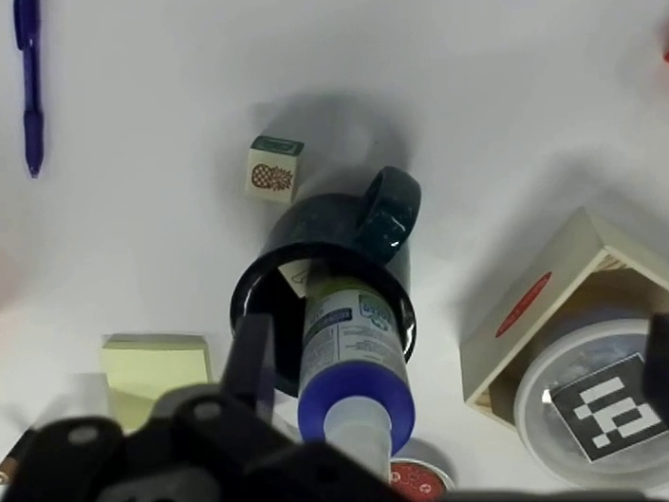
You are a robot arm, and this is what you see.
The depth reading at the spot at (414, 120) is 423 mm.
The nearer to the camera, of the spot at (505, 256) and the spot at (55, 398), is the spot at (505, 256).
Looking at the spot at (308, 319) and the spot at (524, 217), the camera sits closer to the spot at (308, 319).
